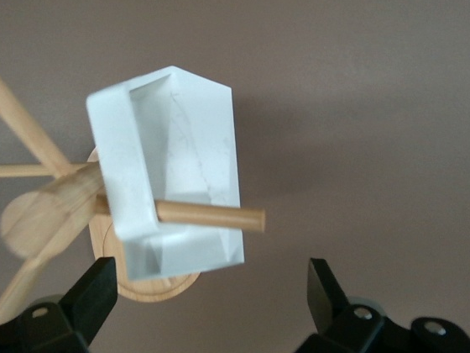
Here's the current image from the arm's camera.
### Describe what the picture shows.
A white angular cup-like object hangs on a peg of a wooden stand with a round base, above a plain grey-brown surface, with two black gripper jaws at the bottom of the view.

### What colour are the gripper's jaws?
Black

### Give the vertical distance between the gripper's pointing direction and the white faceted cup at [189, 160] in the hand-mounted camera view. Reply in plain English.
In the wrist camera image, the vertical offset of the white faceted cup at [189, 160] from the gripper's pointing line is 2.3 inches up.

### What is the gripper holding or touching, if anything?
Nothing, its jaws are empty

